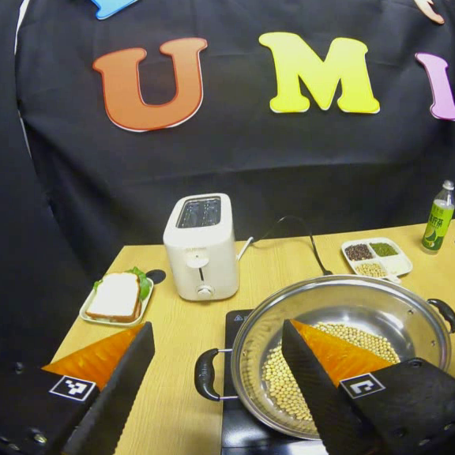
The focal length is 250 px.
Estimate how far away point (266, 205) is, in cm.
68.1
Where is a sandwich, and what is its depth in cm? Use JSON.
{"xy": [116, 297], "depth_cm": 42.0}
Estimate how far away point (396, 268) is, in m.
0.454
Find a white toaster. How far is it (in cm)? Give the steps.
Location: (201, 247)
Edge pixels: (166, 252), (235, 244)
Size in the image = √((235 − 166)² + (252 − 244)²) = 69 px
Real size ≈ 11.3 cm
Distance = focal length × real size ÷ size in the image = 250 × 11.3 ÷ 69 = 40.9 cm
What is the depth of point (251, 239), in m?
0.634
